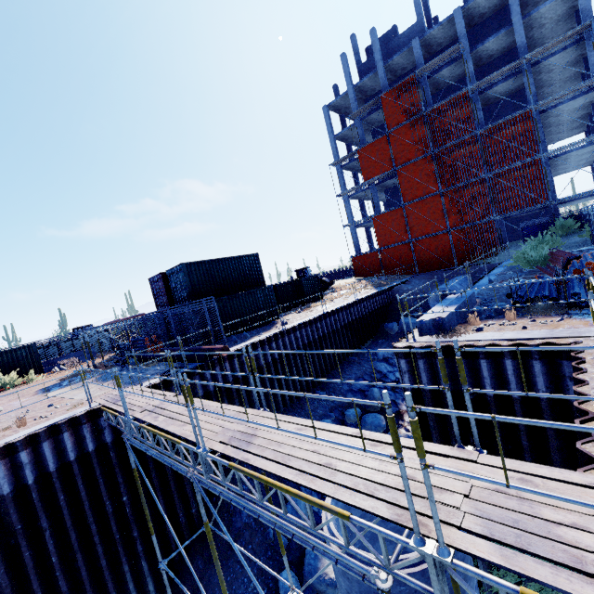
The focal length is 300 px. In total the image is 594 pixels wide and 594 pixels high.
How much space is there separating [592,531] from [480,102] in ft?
121

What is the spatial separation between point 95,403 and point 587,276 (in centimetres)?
1428

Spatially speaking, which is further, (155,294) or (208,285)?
(155,294)

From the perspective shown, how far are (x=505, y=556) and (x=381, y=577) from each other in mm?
1242

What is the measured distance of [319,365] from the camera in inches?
723

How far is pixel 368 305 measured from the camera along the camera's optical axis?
76.7 ft

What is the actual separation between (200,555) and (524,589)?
42.7 ft

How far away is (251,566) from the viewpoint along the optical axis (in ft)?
34.6

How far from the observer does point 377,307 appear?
24.5m

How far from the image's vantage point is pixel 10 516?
26.7 feet

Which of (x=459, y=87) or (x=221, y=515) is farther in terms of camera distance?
(x=459, y=87)

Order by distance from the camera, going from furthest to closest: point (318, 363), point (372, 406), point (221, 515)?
point (318, 363) → point (372, 406) → point (221, 515)

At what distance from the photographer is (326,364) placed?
18750 mm

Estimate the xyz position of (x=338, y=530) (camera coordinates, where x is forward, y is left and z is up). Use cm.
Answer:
(812, -113, -639)

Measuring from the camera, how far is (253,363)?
624 centimetres

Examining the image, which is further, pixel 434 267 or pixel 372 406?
pixel 434 267

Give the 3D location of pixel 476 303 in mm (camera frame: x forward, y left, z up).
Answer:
(11414, -6902, -268)

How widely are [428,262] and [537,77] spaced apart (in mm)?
19100

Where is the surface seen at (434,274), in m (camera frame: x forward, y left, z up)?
(29.67, -13.77, 2.27)

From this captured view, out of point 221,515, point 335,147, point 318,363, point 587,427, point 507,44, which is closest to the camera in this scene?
point 587,427

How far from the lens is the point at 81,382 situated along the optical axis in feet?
50.2

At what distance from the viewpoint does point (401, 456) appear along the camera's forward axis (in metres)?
2.61

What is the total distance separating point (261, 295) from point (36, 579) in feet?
50.2
